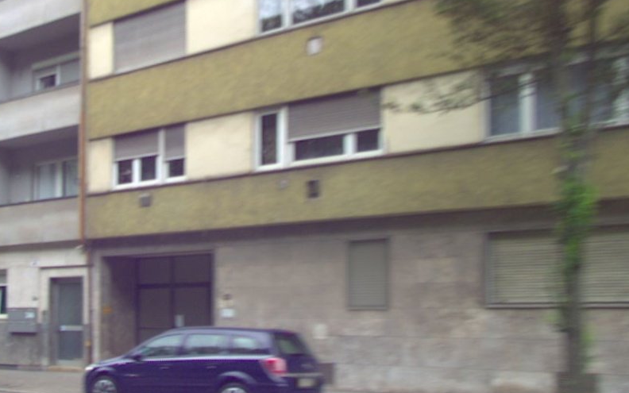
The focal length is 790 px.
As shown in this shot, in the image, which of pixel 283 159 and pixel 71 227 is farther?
pixel 71 227

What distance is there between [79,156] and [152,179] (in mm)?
3419

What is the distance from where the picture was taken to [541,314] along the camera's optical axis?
15115 mm

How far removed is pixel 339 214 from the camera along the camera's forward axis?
1657 centimetres

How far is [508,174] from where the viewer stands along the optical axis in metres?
15.2

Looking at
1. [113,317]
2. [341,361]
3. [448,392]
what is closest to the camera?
[448,392]

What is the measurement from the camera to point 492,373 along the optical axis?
15166mm

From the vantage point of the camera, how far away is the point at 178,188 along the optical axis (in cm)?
1874

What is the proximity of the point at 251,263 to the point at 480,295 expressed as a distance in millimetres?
4953

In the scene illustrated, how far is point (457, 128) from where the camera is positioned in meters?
15.9

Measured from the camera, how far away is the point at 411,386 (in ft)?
51.8

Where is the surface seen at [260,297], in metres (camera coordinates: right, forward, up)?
(-1.19, 17.55, -2.15)

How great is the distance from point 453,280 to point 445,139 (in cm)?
256

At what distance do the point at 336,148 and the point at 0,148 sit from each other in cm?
1022

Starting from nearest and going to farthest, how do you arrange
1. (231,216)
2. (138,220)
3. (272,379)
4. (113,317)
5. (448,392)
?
1. (272,379)
2. (448,392)
3. (231,216)
4. (138,220)
5. (113,317)

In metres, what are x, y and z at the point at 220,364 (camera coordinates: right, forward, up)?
(-1.48, 12.54, -2.61)

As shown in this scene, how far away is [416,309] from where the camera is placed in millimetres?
15947

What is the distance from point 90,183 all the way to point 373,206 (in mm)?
7756

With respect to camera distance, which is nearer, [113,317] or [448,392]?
[448,392]

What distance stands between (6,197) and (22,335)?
4414mm

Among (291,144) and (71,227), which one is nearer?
(291,144)

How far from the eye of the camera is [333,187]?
54.9ft

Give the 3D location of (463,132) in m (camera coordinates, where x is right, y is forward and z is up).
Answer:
(2.62, 15.75, 1.09)
